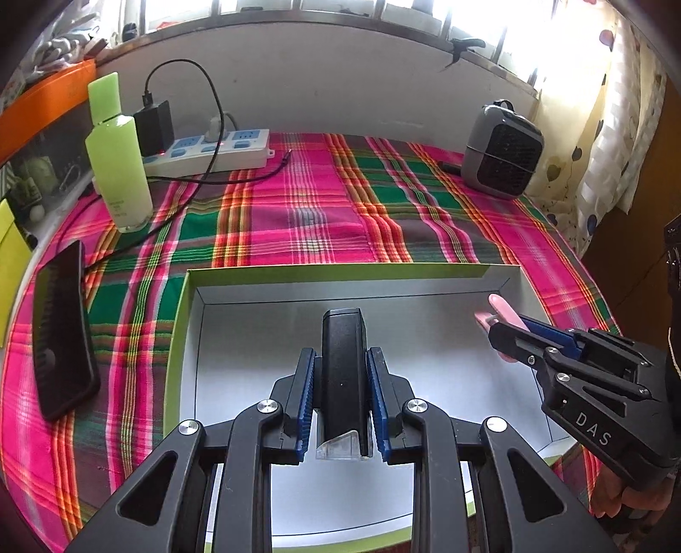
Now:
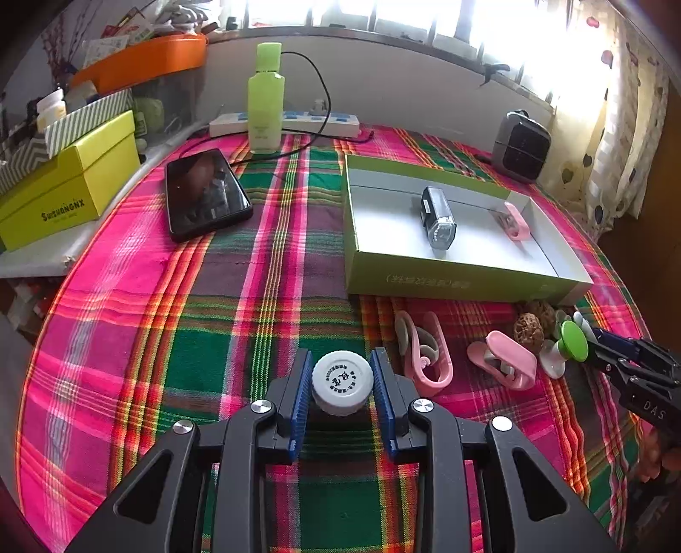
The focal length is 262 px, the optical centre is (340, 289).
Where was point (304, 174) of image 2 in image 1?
[161, 283]
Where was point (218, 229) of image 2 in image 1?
[76, 408]
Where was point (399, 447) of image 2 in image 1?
on the gripper
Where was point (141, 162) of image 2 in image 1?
[31, 248]
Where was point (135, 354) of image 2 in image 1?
out of view
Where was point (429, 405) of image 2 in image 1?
on the gripper
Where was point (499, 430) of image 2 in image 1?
on the gripper
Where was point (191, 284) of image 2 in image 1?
[75, 485]
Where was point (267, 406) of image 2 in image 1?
on the gripper
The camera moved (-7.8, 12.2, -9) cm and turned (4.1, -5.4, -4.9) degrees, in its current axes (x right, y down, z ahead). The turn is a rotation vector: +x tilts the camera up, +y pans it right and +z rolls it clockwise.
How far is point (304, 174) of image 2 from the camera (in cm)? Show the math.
Same point in image 1: (161, 283)
Lens distortion: too large to triangulate
Depth by eye ≈ 26.3 cm
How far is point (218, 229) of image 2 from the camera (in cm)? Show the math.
Same point in image 1: (76, 408)
Lens distortion: too large to triangulate
Depth by eye ≈ 19.5 cm
